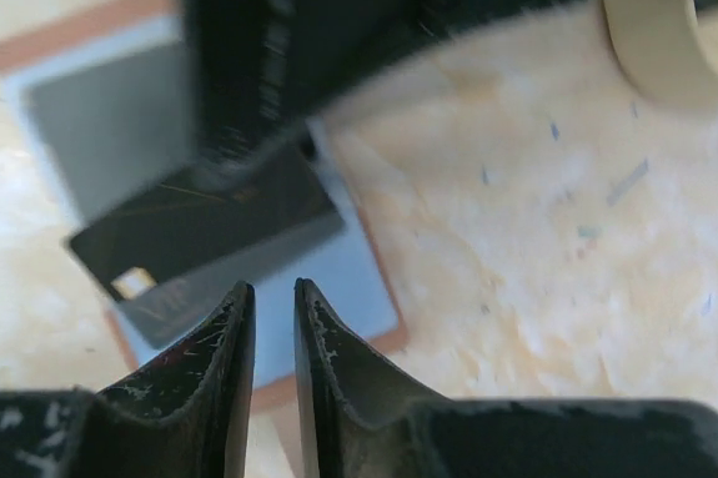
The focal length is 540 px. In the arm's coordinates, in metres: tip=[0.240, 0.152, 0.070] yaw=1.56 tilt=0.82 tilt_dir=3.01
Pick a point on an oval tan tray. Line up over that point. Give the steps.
Oval tan tray: at (661, 35)
Spot straight below the gripper: (259, 268)
Gap right in the picture ≈ 0.136 m
Gap up in the picture ≈ 0.083 m
Picture right, in the arm's axes = (cos(yaw), sin(yaw)) = (cos(1.56), sin(1.56)) = (0.011, 1.000)
Picture up, in the arm's axes = (-sin(yaw), cos(yaw)) = (-1.000, 0.011)
Move = gap right × picture right + gap up × picture up = 0.136 × (0.011, 1.000) + 0.083 × (-1.000, 0.011) = (-0.082, 0.137) m
Goal = tip + move = (0.240, 0.152) + (-0.082, 0.137) = (0.158, 0.289) m
Length of the move = √((-0.082)² + 0.137²) = 0.160 m
Lined up before the move (within 0.02 m)? 0.160 ≥ 0.02, so no
